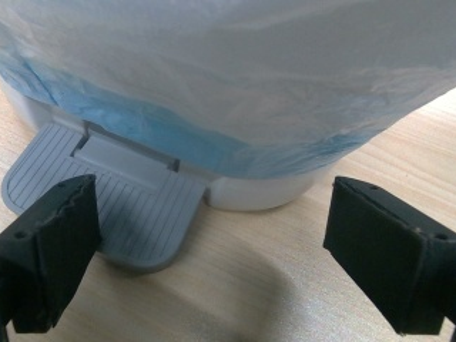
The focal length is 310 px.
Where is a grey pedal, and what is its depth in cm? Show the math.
Pixel: (113, 207)
Opposite edges: (22, 154), (185, 230)
Apparent size = √((185 − 22)² + (230 − 154)²) = 180 px
Physical size ≈ 5.8 cm
Depth = focal length × physical size ÷ apparent size = 310 × 5.8 ÷ 180 = 10.0 cm
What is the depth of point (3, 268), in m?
0.061
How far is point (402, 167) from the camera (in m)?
0.165
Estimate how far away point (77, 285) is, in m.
0.076
